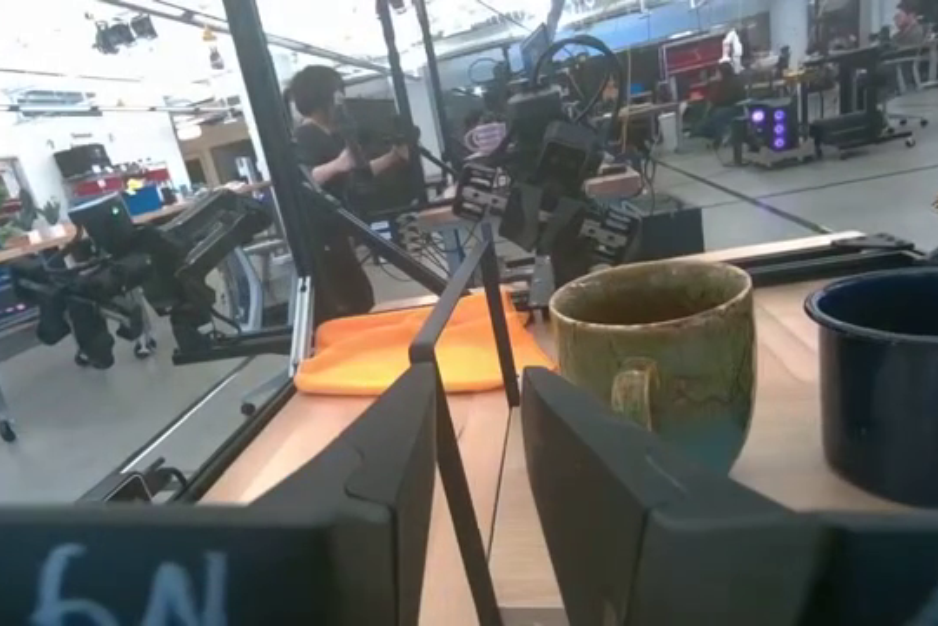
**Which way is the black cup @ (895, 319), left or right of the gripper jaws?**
Right.

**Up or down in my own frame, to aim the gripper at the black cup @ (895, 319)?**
Down.

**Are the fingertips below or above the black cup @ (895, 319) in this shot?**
Below.

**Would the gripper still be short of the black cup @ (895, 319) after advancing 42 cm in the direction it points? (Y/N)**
N

